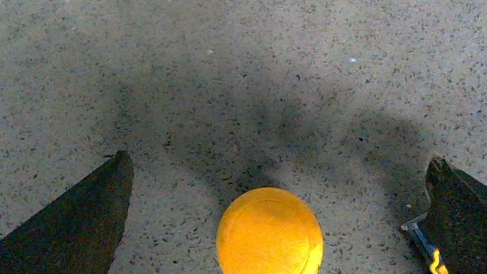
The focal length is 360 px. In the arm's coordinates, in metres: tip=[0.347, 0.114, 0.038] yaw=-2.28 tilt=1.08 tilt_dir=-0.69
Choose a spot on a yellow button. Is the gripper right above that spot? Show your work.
Yellow button: pixel (270, 243)
Going straight down, the gripper lands at: (269, 200)
Gap right in the picture ~ 0.000 m
Gap up in the picture ~ -0.015 m
Picture right, in the arm's axes = (cos(yaw), sin(yaw)) = (cos(-2.28), sin(-2.28)) = (-0.651, -0.759)
Picture up, in the arm's axes = (-sin(yaw), cos(yaw)) = (0.759, -0.651)
Move = gap right * picture right + gap up * picture up = 0.000 * (-0.651, -0.759) + (-0.015) * (0.759, -0.651) = (-0.011, 0.010) m
Target = tip + move = (0.347, 0.114) + (-0.011, 0.010) = (0.336, 0.124) m
Length of the move = sqrt((-0.011)**2 + 0.010**2) = 0.015 m
Lined up (within 0.02 m)? 0.015 < 0.02, so yes
